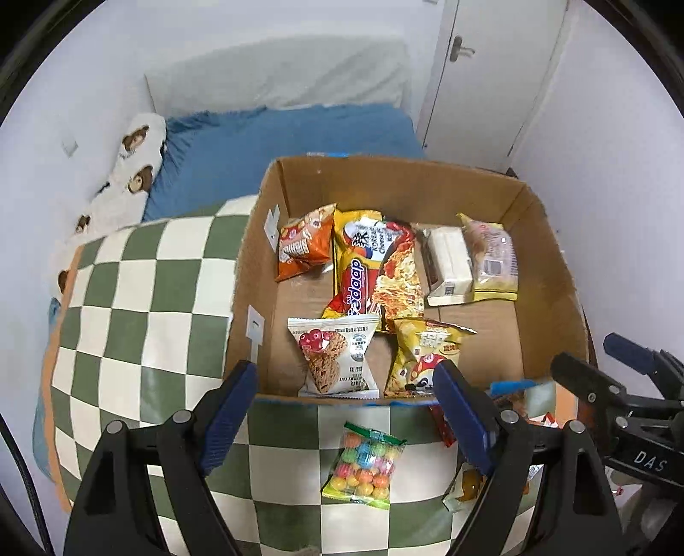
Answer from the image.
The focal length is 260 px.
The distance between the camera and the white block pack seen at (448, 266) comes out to 29.4 cm.
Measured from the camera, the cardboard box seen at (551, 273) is 23.7 cm away.
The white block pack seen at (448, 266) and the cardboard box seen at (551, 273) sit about 13.2 cm from each other.
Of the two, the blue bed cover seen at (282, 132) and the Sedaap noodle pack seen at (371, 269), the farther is the blue bed cover.
